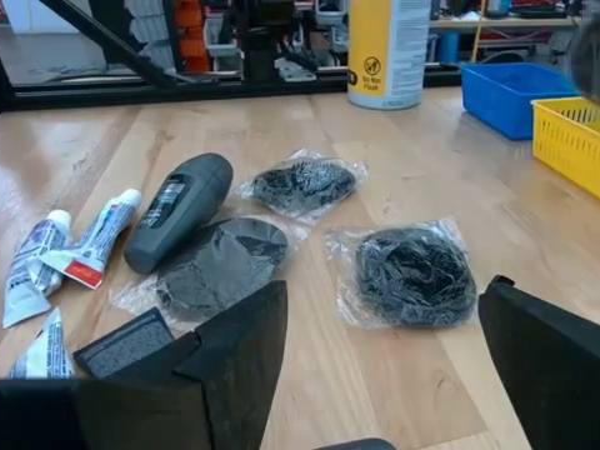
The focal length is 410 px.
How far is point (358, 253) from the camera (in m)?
0.278
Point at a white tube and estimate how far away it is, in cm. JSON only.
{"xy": [34, 279], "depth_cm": 24.5}
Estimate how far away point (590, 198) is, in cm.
35.6
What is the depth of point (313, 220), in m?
0.329
